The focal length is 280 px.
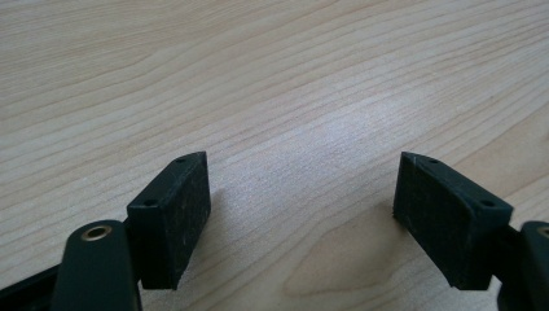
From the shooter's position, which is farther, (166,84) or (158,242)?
(166,84)

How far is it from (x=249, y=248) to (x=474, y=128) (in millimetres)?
110

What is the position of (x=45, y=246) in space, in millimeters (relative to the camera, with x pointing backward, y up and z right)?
(-101, -33, -83)

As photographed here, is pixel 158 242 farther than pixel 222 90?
No

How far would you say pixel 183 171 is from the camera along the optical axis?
78mm

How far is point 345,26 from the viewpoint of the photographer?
0.519 ft

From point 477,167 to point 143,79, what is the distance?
0.514 feet

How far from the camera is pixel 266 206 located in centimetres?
10.7

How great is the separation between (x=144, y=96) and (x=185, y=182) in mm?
79

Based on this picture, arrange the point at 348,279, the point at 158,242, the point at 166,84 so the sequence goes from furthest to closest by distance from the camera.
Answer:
the point at 166,84
the point at 348,279
the point at 158,242

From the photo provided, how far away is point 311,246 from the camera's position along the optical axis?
100 millimetres

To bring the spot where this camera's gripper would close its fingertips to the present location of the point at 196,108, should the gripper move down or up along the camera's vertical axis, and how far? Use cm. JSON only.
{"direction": "up", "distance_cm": 3.0}

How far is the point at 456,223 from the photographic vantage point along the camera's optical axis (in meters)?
0.066

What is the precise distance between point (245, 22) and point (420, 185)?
5.16 inches

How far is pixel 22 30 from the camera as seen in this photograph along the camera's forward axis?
0.519 ft

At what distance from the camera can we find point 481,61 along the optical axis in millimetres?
144

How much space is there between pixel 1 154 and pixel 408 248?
16.8 centimetres

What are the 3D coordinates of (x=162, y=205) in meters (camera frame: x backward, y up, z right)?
(-0.063, -0.011, -0.025)

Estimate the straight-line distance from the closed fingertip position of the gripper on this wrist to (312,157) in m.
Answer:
0.010

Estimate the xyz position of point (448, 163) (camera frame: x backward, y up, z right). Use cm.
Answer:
(-11.5, -0.3, 7.2)

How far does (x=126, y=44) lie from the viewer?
0.152 m

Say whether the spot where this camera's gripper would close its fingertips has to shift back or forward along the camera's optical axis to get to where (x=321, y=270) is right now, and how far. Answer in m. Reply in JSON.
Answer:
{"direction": "back", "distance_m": 0.018}

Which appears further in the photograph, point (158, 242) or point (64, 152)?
point (64, 152)

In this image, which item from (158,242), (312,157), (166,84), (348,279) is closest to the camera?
(158,242)

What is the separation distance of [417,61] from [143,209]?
0.476 feet

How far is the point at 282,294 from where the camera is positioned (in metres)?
0.092

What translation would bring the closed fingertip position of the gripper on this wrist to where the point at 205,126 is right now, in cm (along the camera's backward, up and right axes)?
(-1.2, 2.1, -4.1)
